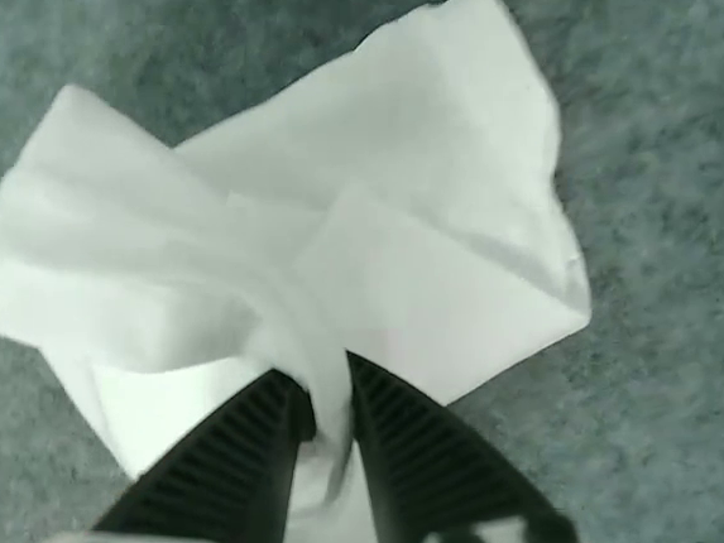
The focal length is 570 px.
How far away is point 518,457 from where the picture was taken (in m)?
0.225

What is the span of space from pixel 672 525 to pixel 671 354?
0.072 metres

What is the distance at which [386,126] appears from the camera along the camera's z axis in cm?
16.8

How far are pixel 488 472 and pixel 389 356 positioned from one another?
0.093 metres

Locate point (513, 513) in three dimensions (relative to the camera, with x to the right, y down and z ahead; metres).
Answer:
(0.021, 0.033, 0.077)

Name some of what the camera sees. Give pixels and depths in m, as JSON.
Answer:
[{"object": "white shirt", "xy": [343, 219], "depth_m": 0.172}]

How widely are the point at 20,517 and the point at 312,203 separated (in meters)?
0.185

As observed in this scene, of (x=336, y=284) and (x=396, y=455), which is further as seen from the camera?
(x=336, y=284)

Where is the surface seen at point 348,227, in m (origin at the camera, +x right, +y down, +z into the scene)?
(-0.004, -0.013, 0.173)

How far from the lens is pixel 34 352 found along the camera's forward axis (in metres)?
0.223

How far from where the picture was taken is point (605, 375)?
0.715 ft

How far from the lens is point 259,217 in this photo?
172 mm

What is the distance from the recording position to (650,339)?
0.704ft

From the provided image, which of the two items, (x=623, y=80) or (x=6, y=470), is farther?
(x=6, y=470)

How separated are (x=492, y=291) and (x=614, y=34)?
0.101 m

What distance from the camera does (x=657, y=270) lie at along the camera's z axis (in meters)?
0.210

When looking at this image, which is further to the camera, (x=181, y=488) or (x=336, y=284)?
(x=336, y=284)

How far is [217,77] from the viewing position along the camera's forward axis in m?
0.202
